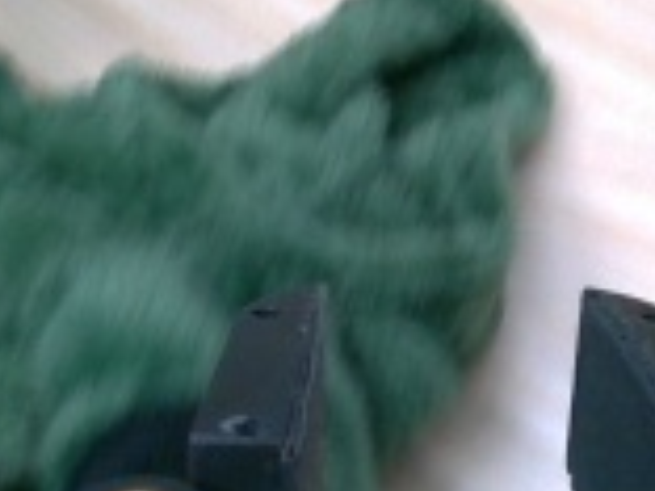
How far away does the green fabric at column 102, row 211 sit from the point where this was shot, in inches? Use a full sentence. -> The green fabric at column 102, row 211 is at a depth of 7.4 in.
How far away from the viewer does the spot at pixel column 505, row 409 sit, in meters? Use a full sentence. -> The distance between the lens and the spot at pixel column 505, row 409 is 0.196 m.
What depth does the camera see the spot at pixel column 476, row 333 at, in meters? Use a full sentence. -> The spot at pixel column 476, row 333 appears at a camera distance of 0.199 m.
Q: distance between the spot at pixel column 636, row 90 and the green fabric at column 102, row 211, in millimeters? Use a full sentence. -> The direct distance between the spot at pixel column 636, row 90 and the green fabric at column 102, row 211 works out to 149 mm.
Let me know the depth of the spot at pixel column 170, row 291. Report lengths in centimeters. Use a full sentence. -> The z-distance from the camera to the spot at pixel column 170, row 291 is 16.8 cm.
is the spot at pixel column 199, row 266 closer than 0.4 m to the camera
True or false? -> True
